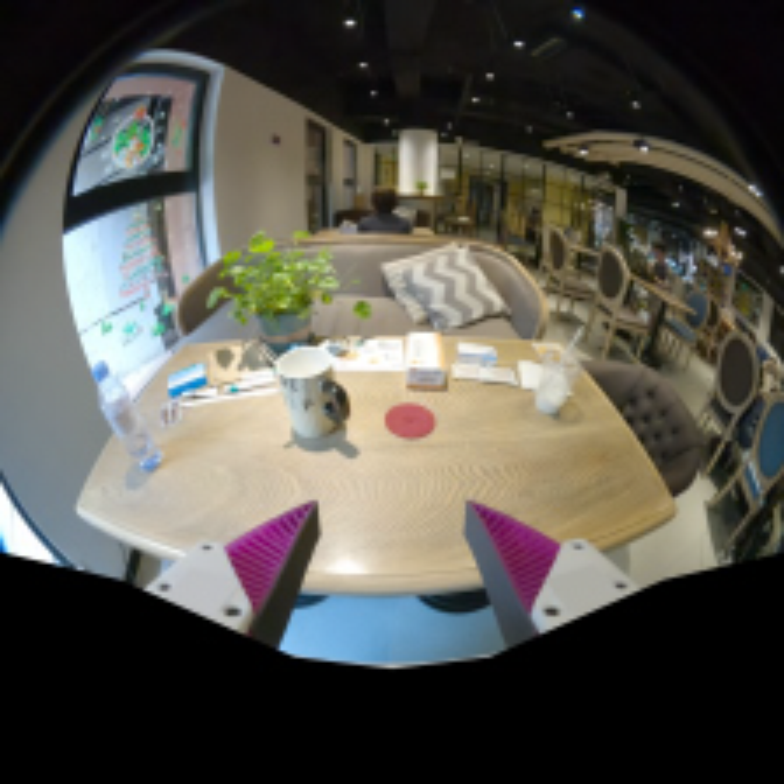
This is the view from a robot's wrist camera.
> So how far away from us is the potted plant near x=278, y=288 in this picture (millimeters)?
603 millimeters.
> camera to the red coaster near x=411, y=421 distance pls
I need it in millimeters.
541 millimeters.
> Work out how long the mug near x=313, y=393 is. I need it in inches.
5.9 inches.
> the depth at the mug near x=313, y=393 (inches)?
17.4 inches.
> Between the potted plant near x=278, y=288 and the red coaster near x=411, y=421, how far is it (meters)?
0.398 meters.
